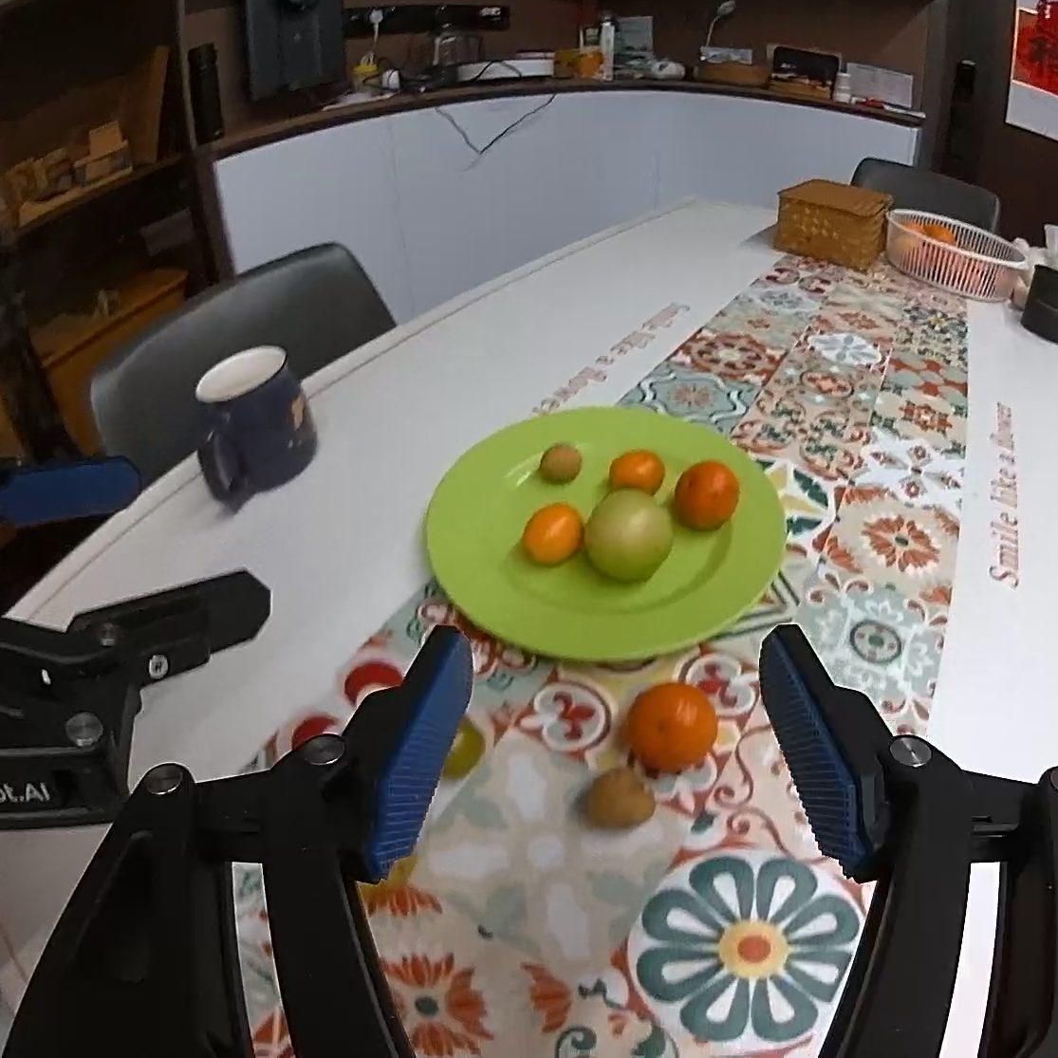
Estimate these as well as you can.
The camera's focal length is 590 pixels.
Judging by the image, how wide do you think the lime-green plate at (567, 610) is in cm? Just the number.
21.5

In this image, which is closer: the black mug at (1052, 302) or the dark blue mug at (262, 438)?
dark blue mug

